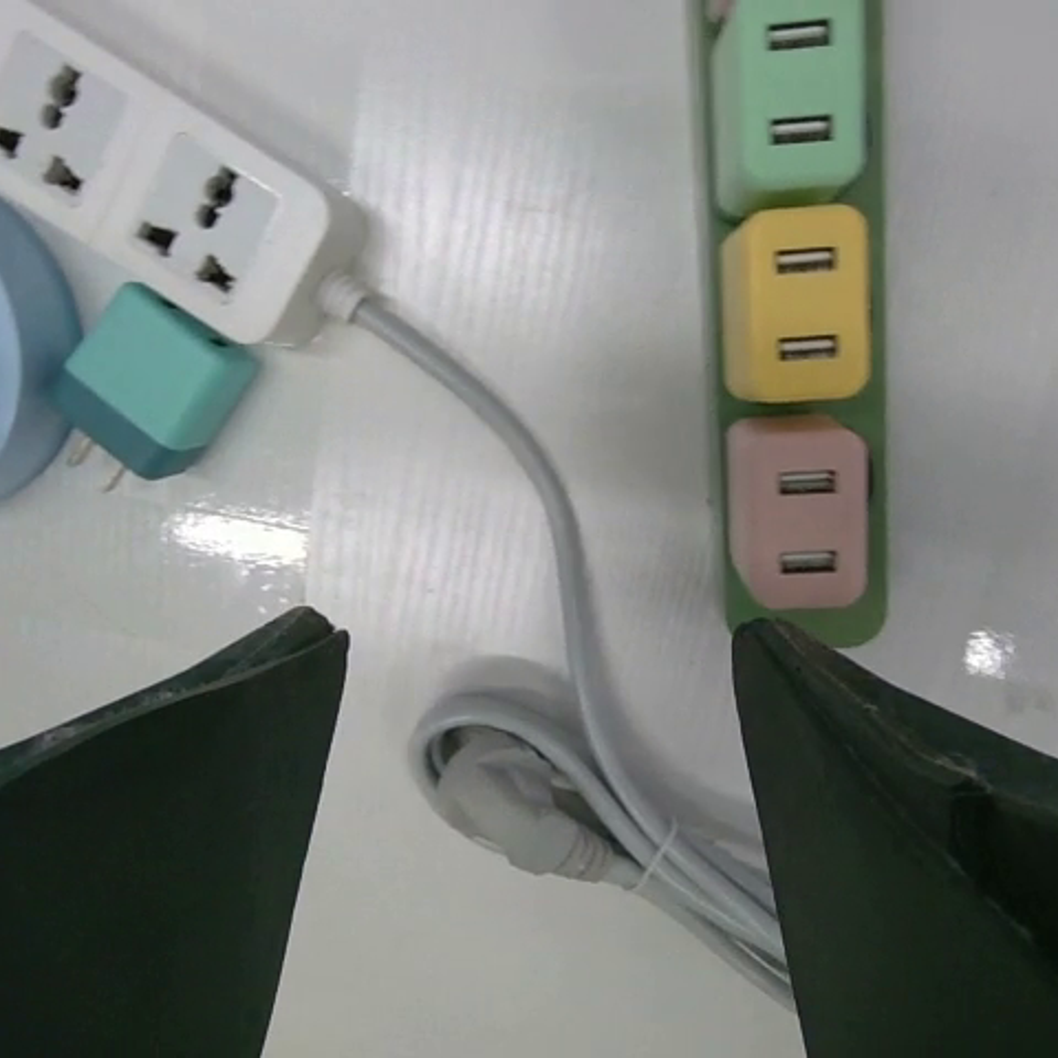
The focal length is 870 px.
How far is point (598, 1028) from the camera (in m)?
0.312
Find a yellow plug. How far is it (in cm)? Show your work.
Position in the image: (792, 263)
Edge pixels: (794, 211), (798, 402)
Span in the image = sqrt((798 - 794)^2 + (402 - 211)^2) = 191 px
Real span: about 4.0 cm
Depth = focal length * real span / span in the image = 870 * 4.0 / 191 = 18.2 cm
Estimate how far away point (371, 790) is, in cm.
29.9
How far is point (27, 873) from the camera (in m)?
0.061
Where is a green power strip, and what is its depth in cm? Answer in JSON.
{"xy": [851, 627], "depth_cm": 24.4}
